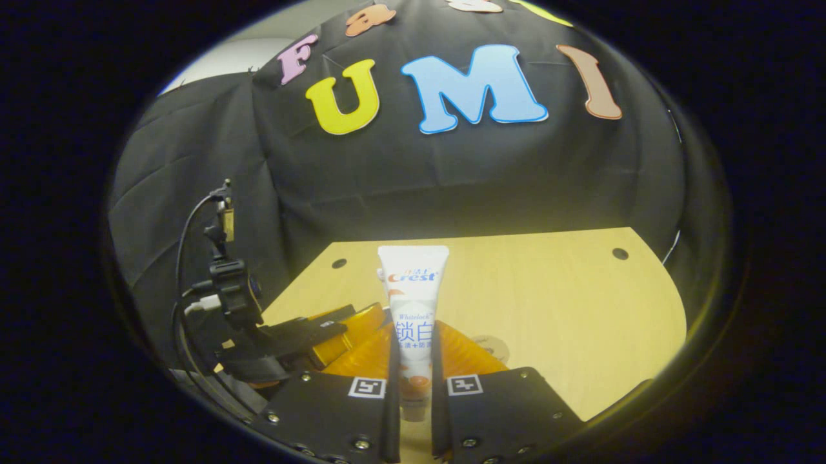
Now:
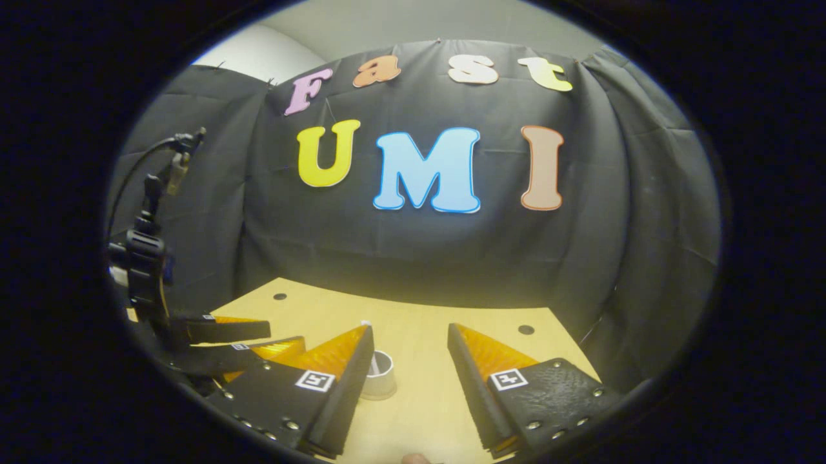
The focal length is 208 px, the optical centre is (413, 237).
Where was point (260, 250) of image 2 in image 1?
[304, 220]
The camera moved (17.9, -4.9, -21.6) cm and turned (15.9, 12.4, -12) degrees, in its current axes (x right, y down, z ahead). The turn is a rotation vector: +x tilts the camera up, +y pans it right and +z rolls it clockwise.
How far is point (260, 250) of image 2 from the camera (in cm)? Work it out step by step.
Match in image 1: (304, 220)
Lens distortion: too large to triangulate
Estimated depth ≈ 93.2 cm
